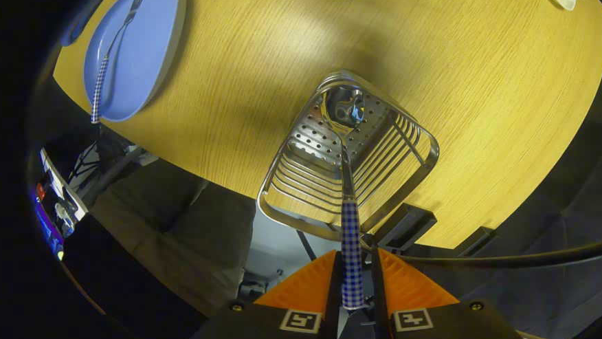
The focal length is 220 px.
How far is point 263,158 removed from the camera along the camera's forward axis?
233 mm

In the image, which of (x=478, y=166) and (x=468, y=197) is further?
(x=468, y=197)

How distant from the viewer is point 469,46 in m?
0.134

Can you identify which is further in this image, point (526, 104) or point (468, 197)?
point (468, 197)

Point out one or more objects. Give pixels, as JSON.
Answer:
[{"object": "wire cutlery holder", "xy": [395, 146]}, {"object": "spoon", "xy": [350, 197]}, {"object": "fork", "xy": [100, 81]}, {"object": "blue plate", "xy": [154, 39]}]

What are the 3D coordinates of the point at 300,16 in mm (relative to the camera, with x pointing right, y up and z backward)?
(-11, 144, -148)

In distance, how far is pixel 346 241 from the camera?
0.132 metres

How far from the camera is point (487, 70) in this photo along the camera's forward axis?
14.3 centimetres

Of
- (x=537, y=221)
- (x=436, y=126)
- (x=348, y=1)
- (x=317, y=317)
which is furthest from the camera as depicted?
(x=537, y=221)

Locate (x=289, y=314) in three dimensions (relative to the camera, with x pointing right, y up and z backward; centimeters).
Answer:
(-0.9, -6.3, -7.0)

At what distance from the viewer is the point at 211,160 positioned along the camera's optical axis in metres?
0.241

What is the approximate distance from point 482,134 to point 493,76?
0.077 metres

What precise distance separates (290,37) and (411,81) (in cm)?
11.6

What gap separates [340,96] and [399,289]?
0.167 meters

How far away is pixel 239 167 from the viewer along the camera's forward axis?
9.52 inches

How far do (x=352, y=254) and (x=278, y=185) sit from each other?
0.479 feet

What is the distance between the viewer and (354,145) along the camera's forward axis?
206mm

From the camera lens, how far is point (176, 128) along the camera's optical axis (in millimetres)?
223
